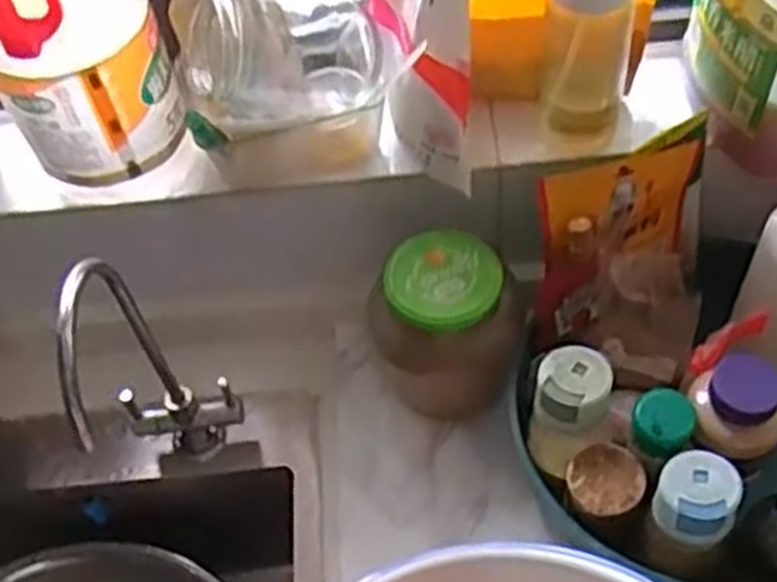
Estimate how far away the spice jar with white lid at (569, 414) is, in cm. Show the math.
Endpoints: (574, 345), (561, 482)
Actual span ≈ 9.4 cm
Span in pixels = √((574 − 561)² + (482 − 345)²) = 138 px
Focal length ≈ 950 px
Distance from the camera = focal length × actual span ÷ span in pixels = 950 × 9.4 ÷ 138 = 64.7 cm
